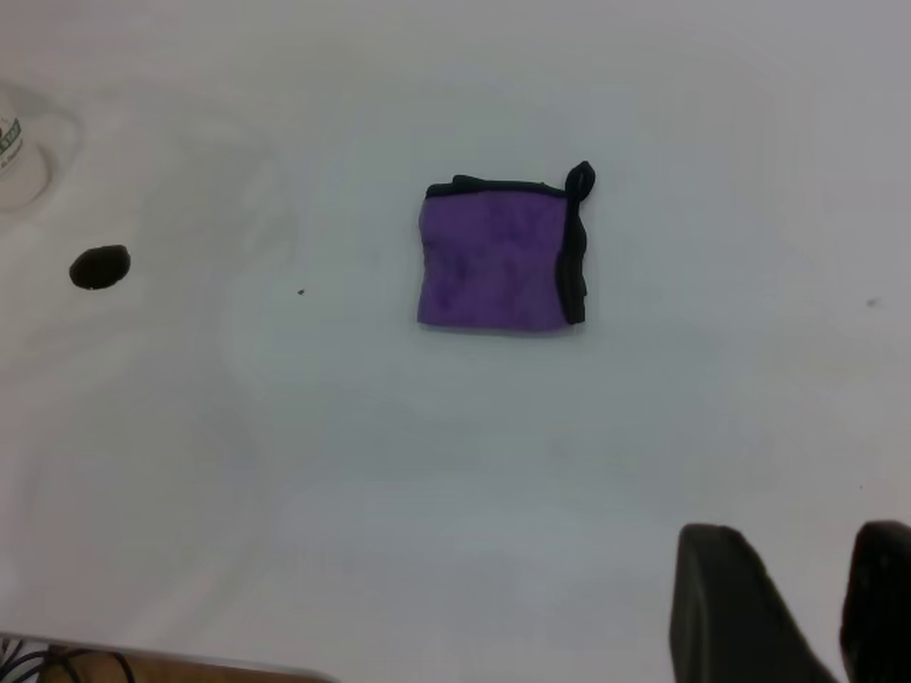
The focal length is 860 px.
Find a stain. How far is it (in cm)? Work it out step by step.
Position in the image: (100, 266)
Endpoints: (71, 272), (130, 263)
Size in the image = √((130 - 71)² + (272 - 263)²) = 60 px
Actual size ≈ 4.2 cm
Distance from the camera = focal length × actual size / size in the image = 860 × 4.2 / 60 = 60.2 cm
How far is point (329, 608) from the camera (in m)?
0.48
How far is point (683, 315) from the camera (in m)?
0.56
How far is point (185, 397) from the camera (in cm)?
56.0
